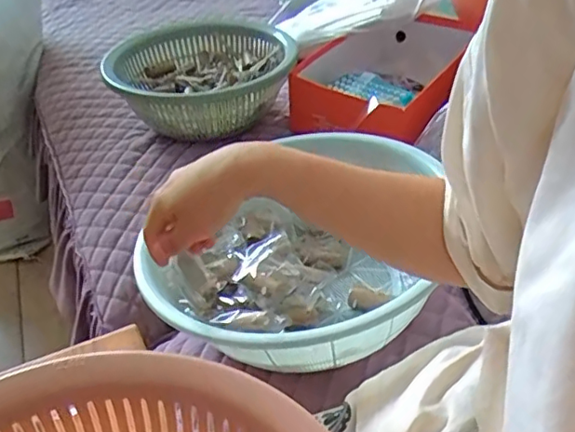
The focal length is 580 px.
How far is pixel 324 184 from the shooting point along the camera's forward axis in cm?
40.9

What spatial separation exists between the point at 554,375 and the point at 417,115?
1.813 ft

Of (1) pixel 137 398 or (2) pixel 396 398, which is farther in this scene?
(2) pixel 396 398

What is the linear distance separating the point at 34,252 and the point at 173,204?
1.074 meters

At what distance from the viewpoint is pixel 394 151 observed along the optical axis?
64.5cm

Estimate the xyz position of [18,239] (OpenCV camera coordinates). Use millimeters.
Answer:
(-640, 56, 1373)

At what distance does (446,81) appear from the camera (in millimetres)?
772

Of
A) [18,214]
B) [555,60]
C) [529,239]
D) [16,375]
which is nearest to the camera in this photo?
[555,60]

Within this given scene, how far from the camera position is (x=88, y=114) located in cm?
97.7

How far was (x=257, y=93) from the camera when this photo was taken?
2.577ft

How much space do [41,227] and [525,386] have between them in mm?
1301

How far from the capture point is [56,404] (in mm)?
323

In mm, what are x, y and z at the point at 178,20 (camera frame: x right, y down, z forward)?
(-240, -429, 1267)

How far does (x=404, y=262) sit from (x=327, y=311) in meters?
0.209

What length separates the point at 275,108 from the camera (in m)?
0.892

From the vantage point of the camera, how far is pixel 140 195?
0.781 meters

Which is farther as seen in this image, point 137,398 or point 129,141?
point 129,141

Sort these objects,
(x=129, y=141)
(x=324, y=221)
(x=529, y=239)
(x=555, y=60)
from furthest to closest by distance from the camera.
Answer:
(x=129, y=141) > (x=324, y=221) > (x=529, y=239) > (x=555, y=60)

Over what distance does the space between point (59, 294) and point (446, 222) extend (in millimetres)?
634

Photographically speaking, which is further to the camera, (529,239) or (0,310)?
(0,310)

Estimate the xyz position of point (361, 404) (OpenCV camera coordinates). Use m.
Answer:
(0.058, 0.147, 0.450)

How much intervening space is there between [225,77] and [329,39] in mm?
177

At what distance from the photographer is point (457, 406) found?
0.392 metres
